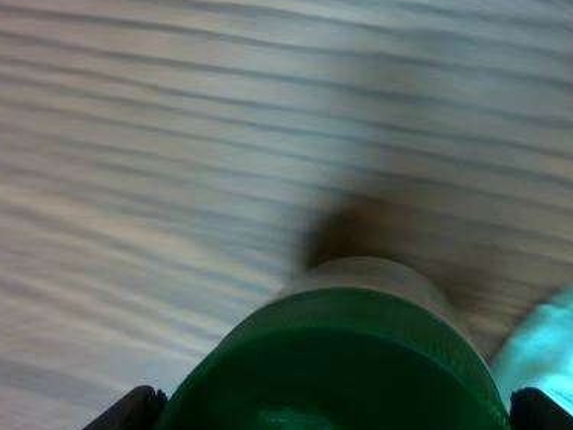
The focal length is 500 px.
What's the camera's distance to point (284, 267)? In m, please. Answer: Maybe 0.177 m.
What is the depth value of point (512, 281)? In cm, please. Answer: 16.2 cm.
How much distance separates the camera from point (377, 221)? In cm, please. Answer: About 16.7 cm.
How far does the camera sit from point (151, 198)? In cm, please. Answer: Point (151, 198) sits about 18.2 cm away.
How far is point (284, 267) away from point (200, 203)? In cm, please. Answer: Somewhere around 3.7 cm.
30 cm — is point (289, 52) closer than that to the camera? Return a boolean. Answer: true
